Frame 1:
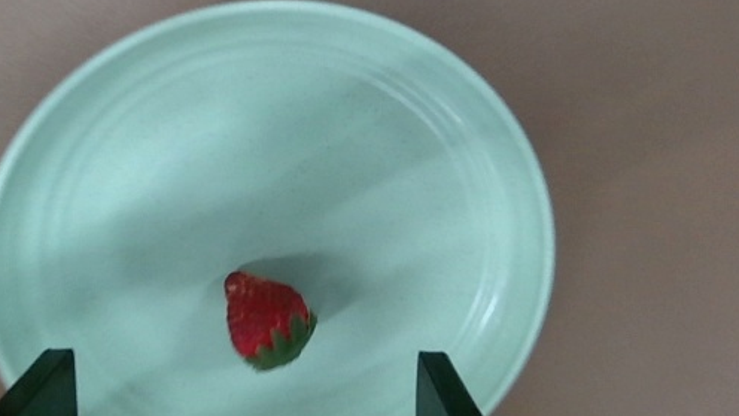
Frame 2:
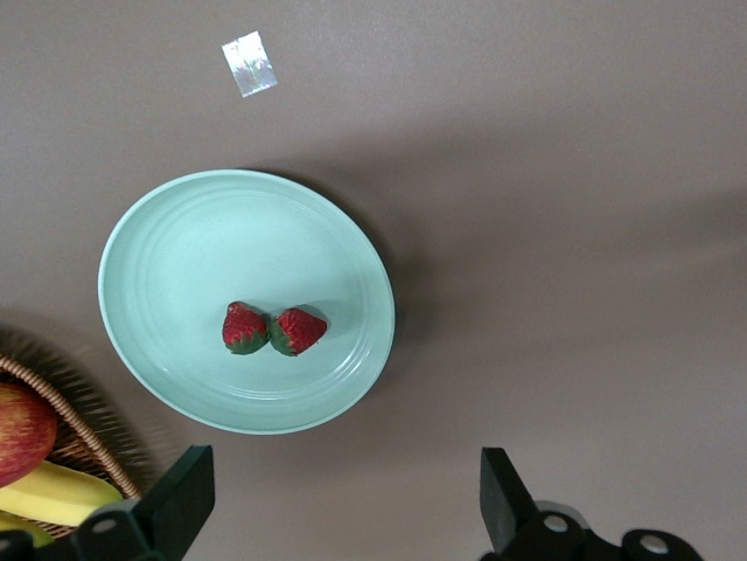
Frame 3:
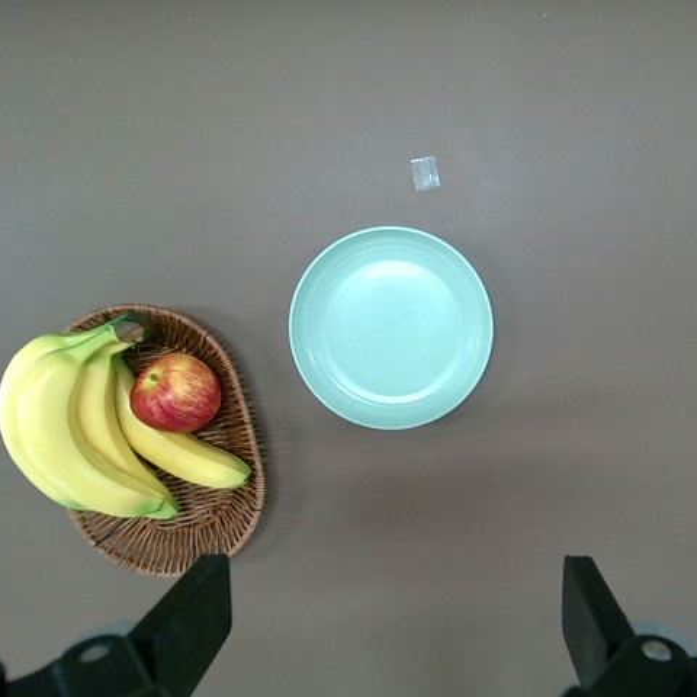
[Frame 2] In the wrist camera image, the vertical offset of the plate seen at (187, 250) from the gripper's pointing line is 73 mm up.
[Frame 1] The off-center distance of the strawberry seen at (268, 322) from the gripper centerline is 5 mm to the right.
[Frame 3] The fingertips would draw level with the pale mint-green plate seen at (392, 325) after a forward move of 408 mm.
